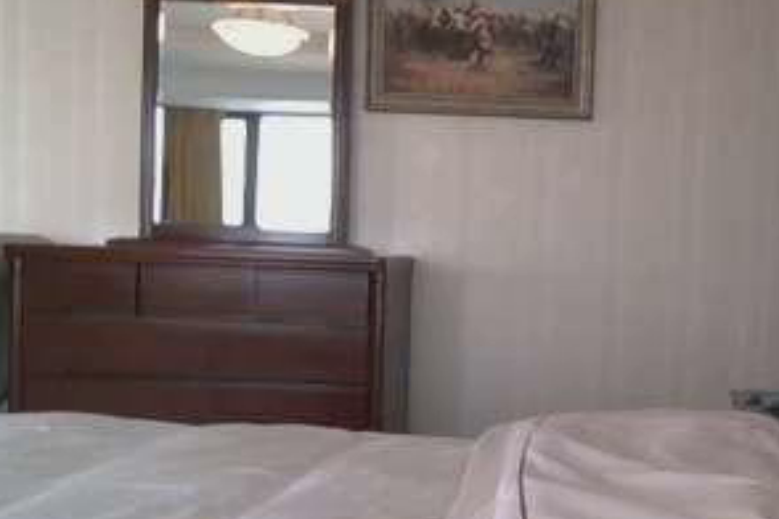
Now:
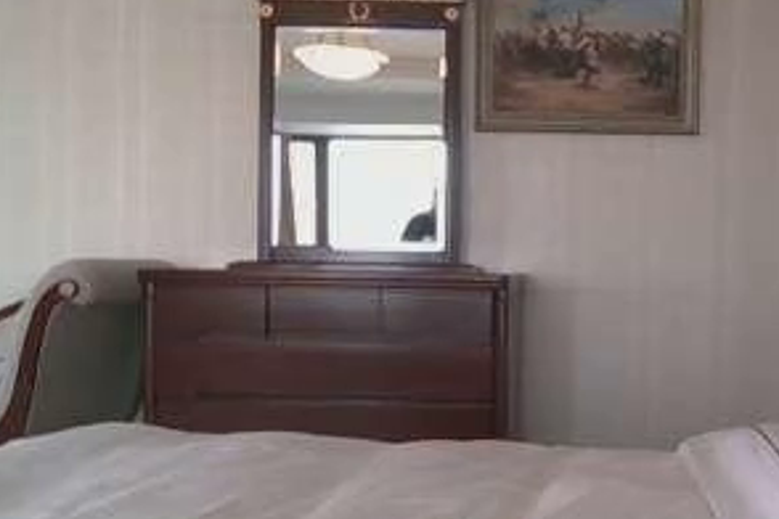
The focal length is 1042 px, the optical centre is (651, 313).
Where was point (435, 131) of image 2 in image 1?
[327, 109]
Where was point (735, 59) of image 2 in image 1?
[630, 45]
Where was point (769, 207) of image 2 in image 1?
[662, 195]
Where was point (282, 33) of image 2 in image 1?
[168, 5]
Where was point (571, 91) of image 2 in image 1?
[463, 73]
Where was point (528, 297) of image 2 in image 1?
[416, 281]
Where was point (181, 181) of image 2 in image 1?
[61, 155]
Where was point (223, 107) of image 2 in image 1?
[106, 80]
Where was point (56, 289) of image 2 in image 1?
out of view
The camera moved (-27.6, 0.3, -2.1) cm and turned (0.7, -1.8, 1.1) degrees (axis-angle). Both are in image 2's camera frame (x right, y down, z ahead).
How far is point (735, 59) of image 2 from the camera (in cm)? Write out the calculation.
Match in image 1: (630, 45)
Lens distortion: small
Corrected for the turn = (630, 45) rotated by (-0.7, 1.8, -1.1) degrees = (658, 59)
Shift in x = 658 − 735 = -77 px
Pixels from centre = 658 − 651 = 7 px
Depth = (focal length × move right − pixels from centre × move ahead) ÷ shift = (1042 × (-27.6) − 7 × (-2.1)) ÷ (-77) = (-28759.2 − (-14.7)) ÷ (-77) = -28744.5 ÷ (-77) = 373.3 cm
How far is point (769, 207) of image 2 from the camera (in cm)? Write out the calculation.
Match in image 1: (662, 195)
Lens distortion: small
Corrected for the turn = (662, 195) rotated by (-0.7, 1.8, -1.1) degrees = (693, 207)
Shift in x = 693 − 769 = -76 px
Pixels from centre = 693 − 651 = 42 px
Depth = (focal length × move right − pixels from centre × move ahead) ÷ shift = (1042 × (-27.6) − 42 × (-2.1)) ÷ (-76) = (-28759.2 − (-88.2)) ÷ (-76) = -28671 ÷ (-76) = 377.2 cm
